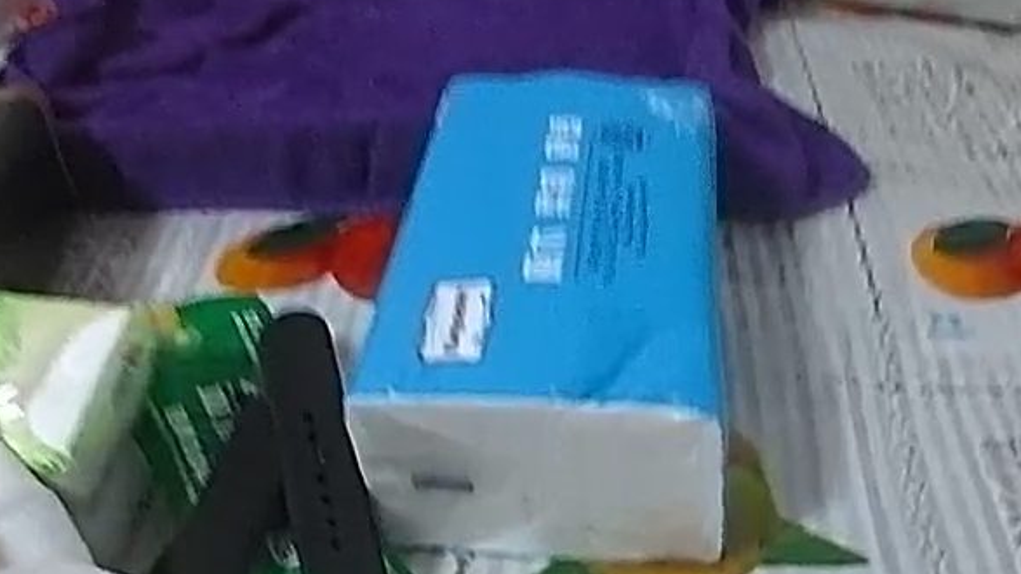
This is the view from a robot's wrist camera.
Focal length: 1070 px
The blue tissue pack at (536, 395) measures 85 mm across.
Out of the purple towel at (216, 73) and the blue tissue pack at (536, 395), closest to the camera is the blue tissue pack.
